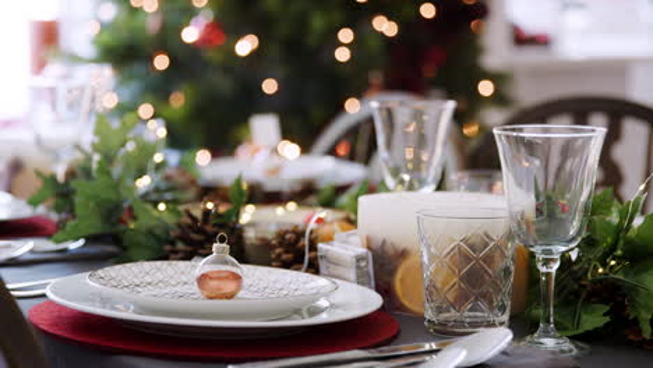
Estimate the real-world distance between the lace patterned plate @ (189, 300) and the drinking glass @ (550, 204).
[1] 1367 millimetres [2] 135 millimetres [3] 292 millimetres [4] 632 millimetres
3
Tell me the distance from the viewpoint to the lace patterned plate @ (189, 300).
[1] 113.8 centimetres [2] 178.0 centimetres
1
